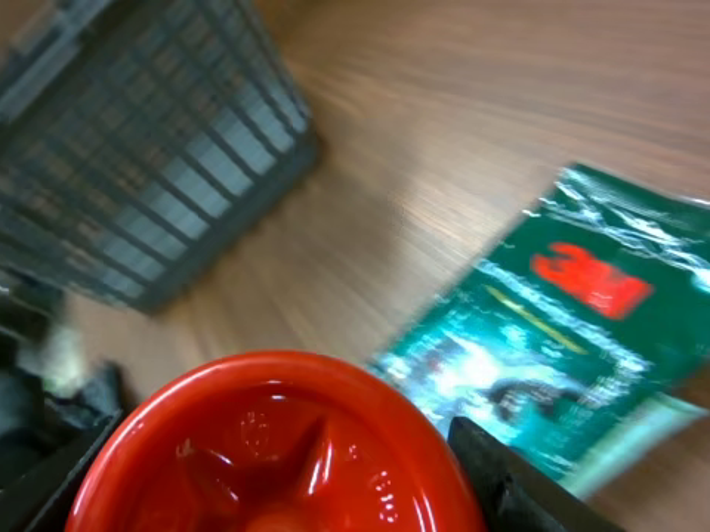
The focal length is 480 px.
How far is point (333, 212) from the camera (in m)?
0.514
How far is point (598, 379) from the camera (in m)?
0.251
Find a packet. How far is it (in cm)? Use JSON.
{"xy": [610, 296], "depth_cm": 27.4}
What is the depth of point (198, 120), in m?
0.480
